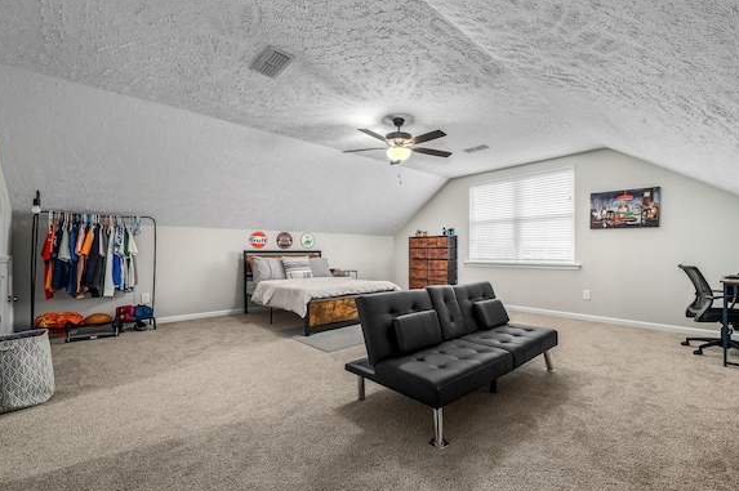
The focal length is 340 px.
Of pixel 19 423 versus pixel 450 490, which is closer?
pixel 450 490

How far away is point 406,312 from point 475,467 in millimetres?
1131

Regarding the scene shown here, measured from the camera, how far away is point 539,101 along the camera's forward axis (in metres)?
3.43

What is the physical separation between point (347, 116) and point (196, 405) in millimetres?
3121

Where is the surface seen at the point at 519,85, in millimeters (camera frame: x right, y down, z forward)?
(1391, -1479, 3125)

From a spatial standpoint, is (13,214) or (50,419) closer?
(50,419)

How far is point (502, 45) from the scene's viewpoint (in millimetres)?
2233

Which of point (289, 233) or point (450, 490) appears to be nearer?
point (450, 490)

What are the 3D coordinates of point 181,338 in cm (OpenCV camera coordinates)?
(-237, 118, 449)

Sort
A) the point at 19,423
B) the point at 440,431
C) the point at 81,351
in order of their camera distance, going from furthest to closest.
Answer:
1. the point at 81,351
2. the point at 19,423
3. the point at 440,431

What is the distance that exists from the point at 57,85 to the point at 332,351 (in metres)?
3.60

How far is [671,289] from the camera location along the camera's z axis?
4438 millimetres

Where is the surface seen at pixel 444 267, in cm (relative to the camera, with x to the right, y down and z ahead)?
(153, 44, 690)

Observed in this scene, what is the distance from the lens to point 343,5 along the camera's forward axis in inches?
86.7

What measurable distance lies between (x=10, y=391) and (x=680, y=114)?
4980 mm

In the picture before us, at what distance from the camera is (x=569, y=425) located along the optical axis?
2.09 m

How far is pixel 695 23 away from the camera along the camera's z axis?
127cm

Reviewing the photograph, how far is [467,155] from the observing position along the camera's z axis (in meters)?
5.47

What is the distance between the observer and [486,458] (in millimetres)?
1790

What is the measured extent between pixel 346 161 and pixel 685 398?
4.86 meters

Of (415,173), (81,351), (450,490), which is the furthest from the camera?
(415,173)

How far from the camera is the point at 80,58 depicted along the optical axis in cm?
287

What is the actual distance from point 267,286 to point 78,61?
3356 millimetres
